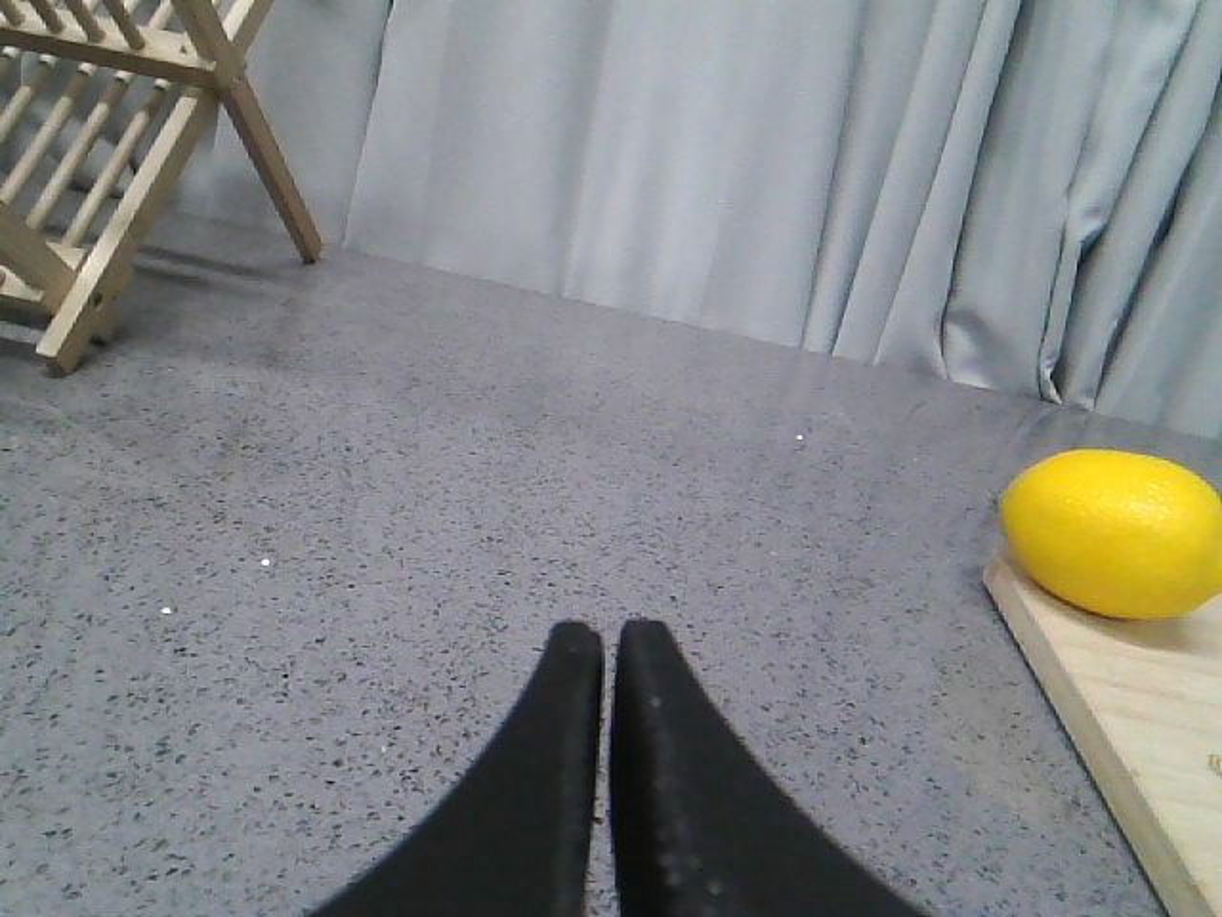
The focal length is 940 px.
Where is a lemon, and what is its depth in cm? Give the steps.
Position in the image: (1112, 533)
Edge pixels: (1110, 449), (1110, 618)
Size in the image = 618 - 449 = 169 px
Real size: about 6.7 cm
Distance = focal length * real size / size in the image = 940 * 6.7 / 169 = 37.3 cm
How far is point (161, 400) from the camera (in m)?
0.449
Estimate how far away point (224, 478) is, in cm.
39.2
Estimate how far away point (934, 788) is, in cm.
29.9
